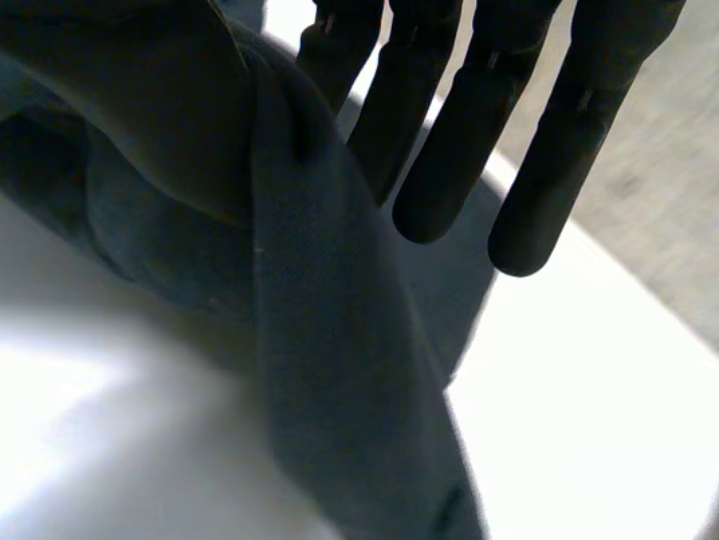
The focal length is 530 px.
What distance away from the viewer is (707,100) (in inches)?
19.00

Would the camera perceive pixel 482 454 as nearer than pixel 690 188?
Yes

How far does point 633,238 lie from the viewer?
0.55 metres

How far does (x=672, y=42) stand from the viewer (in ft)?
1.60

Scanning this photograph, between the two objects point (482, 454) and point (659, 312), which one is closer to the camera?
point (482, 454)

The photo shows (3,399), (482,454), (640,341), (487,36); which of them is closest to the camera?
(487,36)

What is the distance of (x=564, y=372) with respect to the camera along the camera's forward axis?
336mm

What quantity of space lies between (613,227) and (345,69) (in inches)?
19.70

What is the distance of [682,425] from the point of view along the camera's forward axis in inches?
14.65

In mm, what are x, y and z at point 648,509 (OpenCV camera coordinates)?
(157, 130, 289)

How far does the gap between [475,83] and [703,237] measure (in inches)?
19.25

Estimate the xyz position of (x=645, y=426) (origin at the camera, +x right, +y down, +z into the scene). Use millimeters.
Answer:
(186, 102, 345)

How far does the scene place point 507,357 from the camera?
0.31 meters

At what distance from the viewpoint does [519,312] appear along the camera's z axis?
0.36m

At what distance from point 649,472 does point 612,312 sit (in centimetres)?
16.5

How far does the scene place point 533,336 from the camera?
0.35 m

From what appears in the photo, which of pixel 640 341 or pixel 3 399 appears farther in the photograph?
pixel 640 341

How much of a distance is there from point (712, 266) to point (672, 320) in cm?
6.4

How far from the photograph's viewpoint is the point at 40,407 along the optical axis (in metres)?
0.17

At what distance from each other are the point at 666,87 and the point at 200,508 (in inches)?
21.18

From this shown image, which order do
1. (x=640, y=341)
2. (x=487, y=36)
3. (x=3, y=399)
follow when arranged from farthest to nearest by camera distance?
(x=640, y=341) > (x=3, y=399) > (x=487, y=36)

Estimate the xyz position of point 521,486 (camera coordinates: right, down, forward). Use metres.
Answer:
(0.076, 0.102, 0.250)

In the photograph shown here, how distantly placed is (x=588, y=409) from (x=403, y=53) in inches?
10.52
